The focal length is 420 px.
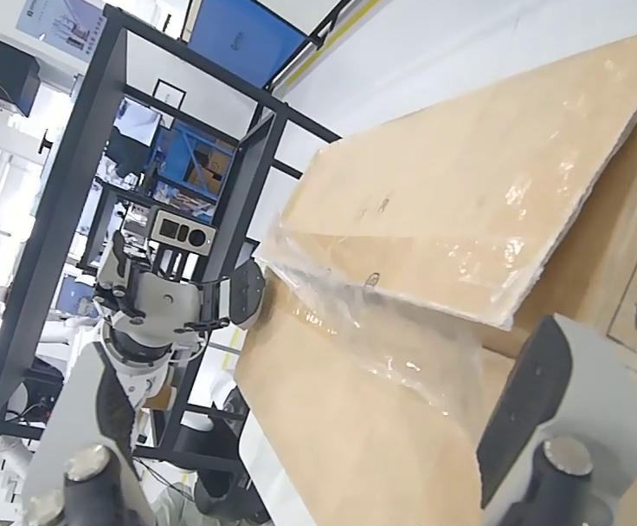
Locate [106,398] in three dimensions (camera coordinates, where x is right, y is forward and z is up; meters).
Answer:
(-0.049, 0.095, -0.032)

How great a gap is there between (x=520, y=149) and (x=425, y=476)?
0.451 ft

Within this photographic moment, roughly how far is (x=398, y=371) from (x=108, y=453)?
144 millimetres

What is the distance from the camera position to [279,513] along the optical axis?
53.5 cm

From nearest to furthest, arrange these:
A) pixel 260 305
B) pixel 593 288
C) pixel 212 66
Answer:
1. pixel 593 288
2. pixel 260 305
3. pixel 212 66

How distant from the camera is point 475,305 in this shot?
0.142 metres

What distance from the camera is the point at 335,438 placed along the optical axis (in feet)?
0.724

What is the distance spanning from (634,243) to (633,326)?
29 millimetres

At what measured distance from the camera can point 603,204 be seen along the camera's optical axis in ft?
0.432

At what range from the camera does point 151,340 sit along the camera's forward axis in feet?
1.210

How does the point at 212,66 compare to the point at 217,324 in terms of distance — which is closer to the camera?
the point at 217,324

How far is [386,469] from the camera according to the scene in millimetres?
180

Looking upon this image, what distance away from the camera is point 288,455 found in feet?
0.831

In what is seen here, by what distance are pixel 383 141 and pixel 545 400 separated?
236 mm

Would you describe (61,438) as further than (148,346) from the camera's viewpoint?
No

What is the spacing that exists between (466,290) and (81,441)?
125mm

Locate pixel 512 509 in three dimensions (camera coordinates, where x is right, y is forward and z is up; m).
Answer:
(0.032, 0.065, -0.042)

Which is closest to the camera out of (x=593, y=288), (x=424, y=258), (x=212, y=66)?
(x=593, y=288)

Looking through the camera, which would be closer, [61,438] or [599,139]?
[61,438]

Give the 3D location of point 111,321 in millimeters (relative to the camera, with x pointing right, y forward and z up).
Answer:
(-176, 352, -51)

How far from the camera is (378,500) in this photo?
176mm

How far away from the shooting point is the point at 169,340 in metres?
0.374

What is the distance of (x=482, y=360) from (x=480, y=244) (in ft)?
0.146
